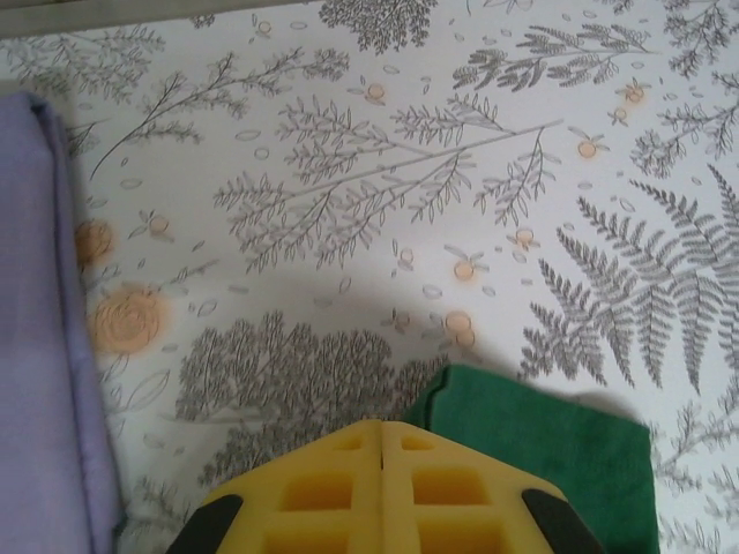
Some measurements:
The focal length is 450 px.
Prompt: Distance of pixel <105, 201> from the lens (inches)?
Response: 7.8

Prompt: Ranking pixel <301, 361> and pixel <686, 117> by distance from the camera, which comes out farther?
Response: pixel <686, 117>

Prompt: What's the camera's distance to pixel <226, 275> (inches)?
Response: 7.7

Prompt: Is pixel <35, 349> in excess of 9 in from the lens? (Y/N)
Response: N

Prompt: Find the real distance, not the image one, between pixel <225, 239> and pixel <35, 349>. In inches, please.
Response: 3.3

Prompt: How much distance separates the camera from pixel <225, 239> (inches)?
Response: 7.9

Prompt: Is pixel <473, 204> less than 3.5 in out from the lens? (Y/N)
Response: N

